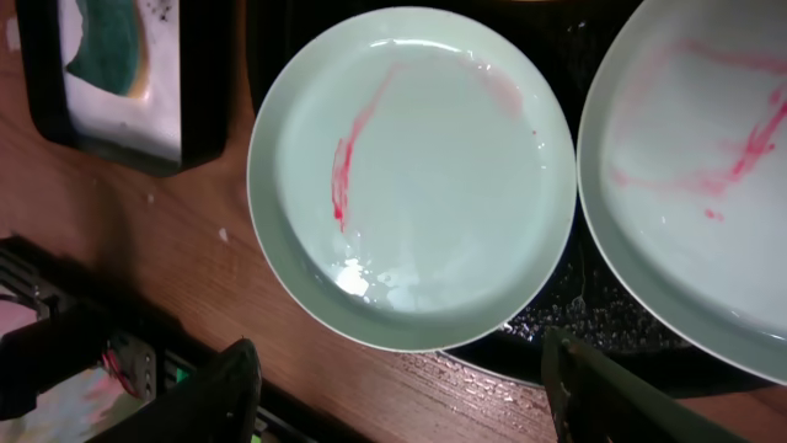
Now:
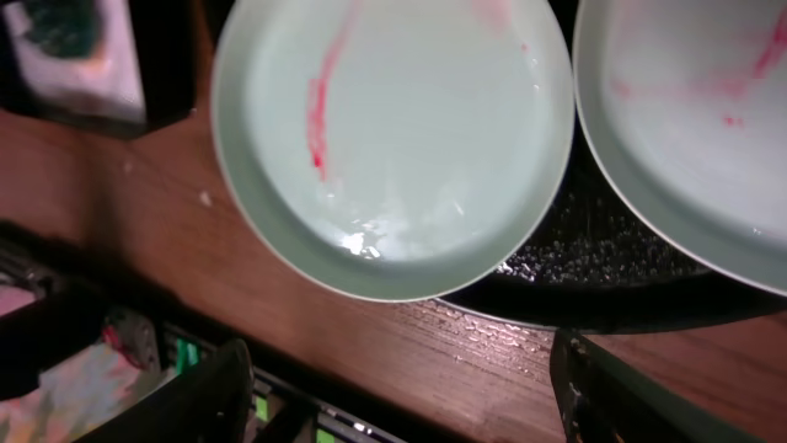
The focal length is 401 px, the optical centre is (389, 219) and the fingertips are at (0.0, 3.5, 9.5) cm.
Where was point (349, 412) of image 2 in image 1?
out of view
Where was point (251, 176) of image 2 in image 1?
[275, 221]
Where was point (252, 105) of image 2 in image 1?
[284, 156]
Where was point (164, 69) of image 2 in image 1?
[204, 115]
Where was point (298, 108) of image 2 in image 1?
[326, 164]
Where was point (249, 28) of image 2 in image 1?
[288, 90]
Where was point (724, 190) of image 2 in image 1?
[706, 273]
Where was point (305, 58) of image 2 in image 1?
[336, 121]
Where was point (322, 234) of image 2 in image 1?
[336, 280]
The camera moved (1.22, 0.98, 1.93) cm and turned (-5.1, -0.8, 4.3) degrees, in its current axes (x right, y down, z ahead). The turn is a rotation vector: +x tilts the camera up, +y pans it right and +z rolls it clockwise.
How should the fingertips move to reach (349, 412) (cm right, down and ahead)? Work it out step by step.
In image 1: out of view, so can't triangulate
Estimated depth: about 30.4 cm
Right of the camera: about -3.1 cm
Down from the camera: about 14.8 cm
Offset = (right, down, depth) - fingertips = (-3.1, 14.8, 30.4) - (0.0, 3.5, 9.5) = (-3.1, 11.3, 20.9) cm
Between the fingers? no
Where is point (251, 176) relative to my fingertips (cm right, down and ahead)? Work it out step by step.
In image 1: (275, 221)
Lens distortion: small
Corrected for the turn = (275, 221) rotated by (5.1, 0.8, -4.3) degrees = (280, 194)
Parallax in x = 280 - 251 = 29 px
Pixels from centre = 280 - 389 = -109 px
Depth = (focal length * move right - pixels from centre * move ahead) / parallax = (401 * 1.22 - (-109) * 1.93) / 29 = (489.22 - (-210.37)) / 29 = 699.59 / 29 = 24.1 cm
Right of the camera = (x - centre x) * depth / focal length = (251 - 389) * 24.1 / 401 = -8.3 cm
Down from the camera = (y - centre y) * depth / focal length = (176 - 219) * 24.1 / 401 = -2.6 cm
Offset = (right, down, depth) - fingertips = (-8.3, -2.6, 24.1) - (0.0, 3.5, 9.5) = (-8.3, -6.1, 14.6) cm
Between the fingers? no
